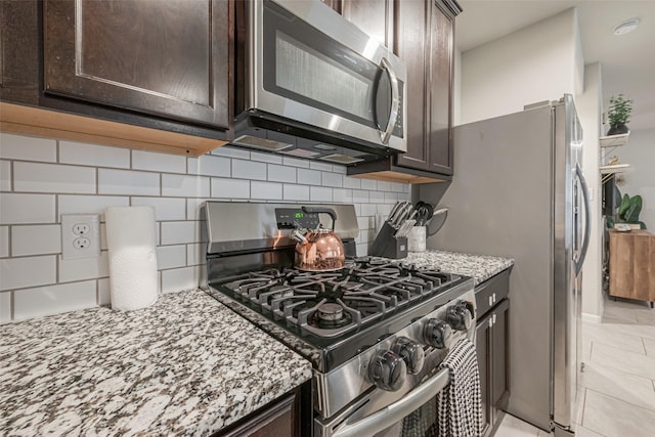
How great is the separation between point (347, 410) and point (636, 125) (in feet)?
24.3

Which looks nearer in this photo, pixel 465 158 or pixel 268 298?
pixel 268 298

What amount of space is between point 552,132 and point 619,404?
1.72m

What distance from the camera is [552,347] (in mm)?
1447

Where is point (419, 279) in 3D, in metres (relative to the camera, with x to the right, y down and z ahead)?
(0.35, 0.23, 1.06)

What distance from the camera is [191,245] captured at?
1021 millimetres

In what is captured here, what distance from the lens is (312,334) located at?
59 cm

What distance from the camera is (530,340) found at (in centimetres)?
151

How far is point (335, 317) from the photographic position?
65 centimetres

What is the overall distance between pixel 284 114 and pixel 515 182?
4.62ft

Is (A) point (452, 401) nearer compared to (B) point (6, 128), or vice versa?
(B) point (6, 128)

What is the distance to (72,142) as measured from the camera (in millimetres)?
800

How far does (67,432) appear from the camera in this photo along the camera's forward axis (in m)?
0.36

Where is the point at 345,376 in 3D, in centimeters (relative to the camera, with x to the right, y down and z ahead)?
(4, 32, 57)

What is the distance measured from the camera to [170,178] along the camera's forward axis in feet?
3.18

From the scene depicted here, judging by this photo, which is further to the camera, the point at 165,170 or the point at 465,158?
the point at 465,158

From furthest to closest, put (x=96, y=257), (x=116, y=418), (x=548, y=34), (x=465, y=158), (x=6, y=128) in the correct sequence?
1. (x=548, y=34)
2. (x=465, y=158)
3. (x=96, y=257)
4. (x=6, y=128)
5. (x=116, y=418)

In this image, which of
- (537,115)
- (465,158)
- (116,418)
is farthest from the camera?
(465,158)

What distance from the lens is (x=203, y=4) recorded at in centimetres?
74

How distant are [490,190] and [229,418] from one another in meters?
1.75

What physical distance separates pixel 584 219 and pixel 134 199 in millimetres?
2308

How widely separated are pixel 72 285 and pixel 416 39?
1769 mm

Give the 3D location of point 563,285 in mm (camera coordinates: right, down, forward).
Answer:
(1192, 336, 1411)
